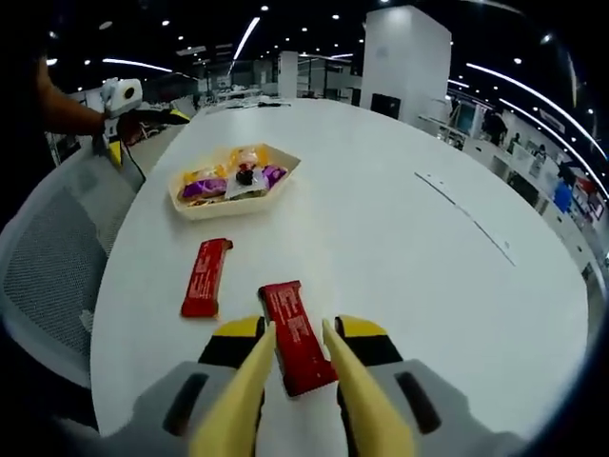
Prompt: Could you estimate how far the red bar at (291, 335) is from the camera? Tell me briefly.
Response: Looks like 132 millimeters.

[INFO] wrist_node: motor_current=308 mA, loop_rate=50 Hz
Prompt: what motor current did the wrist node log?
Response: The wrist node logged a motor current of 308 mA.

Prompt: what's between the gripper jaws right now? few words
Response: a red wrapped packet

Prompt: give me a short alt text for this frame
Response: Gripper over a white table with packaged snacks

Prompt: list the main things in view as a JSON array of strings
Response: ["gripper jaws", "red packets", "tray of wrapped snacks", "white table", "mesh chair", "white pillar", "ceiling lights"]

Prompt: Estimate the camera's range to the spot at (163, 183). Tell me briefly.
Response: Around 323 millimeters.

